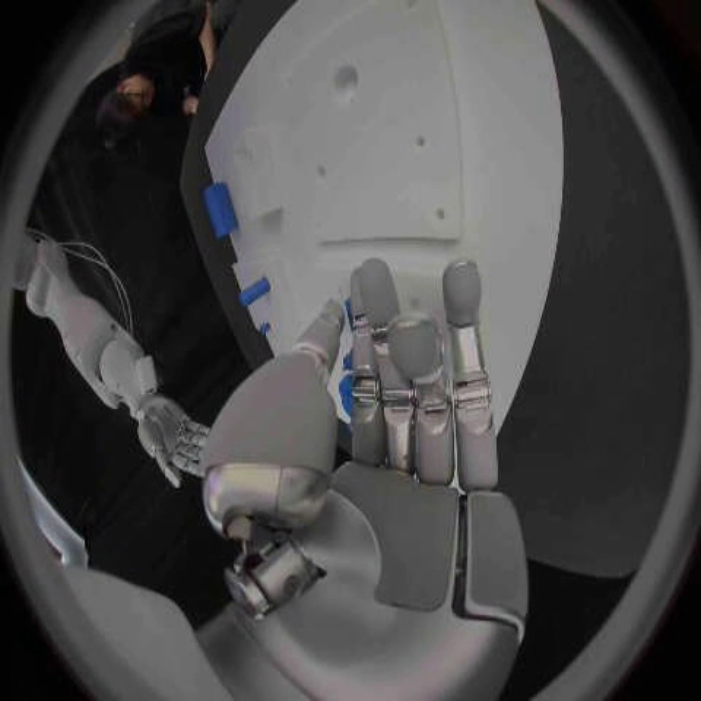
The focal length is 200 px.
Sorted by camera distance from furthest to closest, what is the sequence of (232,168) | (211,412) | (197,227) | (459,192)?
(211,412), (197,227), (232,168), (459,192)

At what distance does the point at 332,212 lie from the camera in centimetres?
12.9

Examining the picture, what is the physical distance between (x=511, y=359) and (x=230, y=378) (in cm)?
138.3

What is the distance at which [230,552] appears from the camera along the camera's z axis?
0.49m

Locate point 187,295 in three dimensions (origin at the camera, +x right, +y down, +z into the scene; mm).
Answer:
(-755, -204, 708)

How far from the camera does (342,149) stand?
0.10 metres

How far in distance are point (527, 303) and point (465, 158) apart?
70 mm

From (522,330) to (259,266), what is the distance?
0.846ft

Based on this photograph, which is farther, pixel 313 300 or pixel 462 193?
pixel 313 300

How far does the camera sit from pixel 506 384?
4.50 inches

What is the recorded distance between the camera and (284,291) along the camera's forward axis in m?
0.21

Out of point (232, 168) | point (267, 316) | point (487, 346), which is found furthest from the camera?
point (267, 316)

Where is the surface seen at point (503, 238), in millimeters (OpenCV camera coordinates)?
(77, -47, 80)

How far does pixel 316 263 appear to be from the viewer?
16.9cm

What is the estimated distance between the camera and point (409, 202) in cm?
9.6

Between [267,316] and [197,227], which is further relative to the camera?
[197,227]

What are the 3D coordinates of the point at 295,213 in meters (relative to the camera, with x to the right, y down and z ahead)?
(-0.052, -0.098, 0.157)

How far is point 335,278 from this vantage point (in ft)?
0.52

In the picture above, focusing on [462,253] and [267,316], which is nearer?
[462,253]

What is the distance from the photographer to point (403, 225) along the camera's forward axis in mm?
105

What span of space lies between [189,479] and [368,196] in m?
1.15

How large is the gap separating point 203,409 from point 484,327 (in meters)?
1.37

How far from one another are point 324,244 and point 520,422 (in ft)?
0.65
